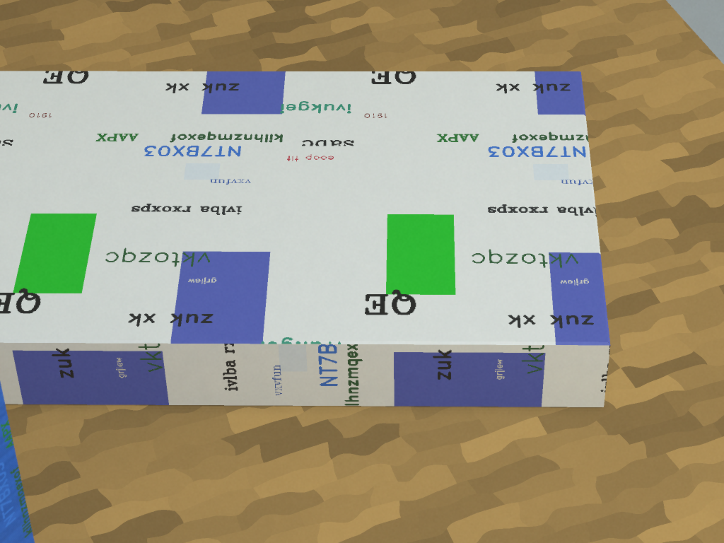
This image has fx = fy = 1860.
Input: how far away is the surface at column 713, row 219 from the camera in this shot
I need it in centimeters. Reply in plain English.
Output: The surface at column 713, row 219 sits 74.0 centimetres from the camera.
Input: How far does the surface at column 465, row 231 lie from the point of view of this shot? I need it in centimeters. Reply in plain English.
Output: Looking through the camera, the surface at column 465, row 231 is about 68.7 centimetres away.
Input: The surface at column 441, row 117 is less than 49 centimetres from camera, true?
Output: No
